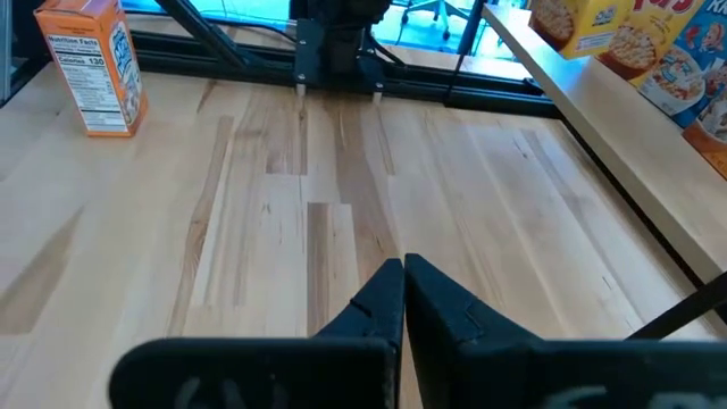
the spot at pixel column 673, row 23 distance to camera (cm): 31.2
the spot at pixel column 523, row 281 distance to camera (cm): 35.3
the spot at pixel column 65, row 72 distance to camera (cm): 32.7
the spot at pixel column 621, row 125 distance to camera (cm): 28.7
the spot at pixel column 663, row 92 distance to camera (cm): 31.9
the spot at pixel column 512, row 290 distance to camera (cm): 34.3
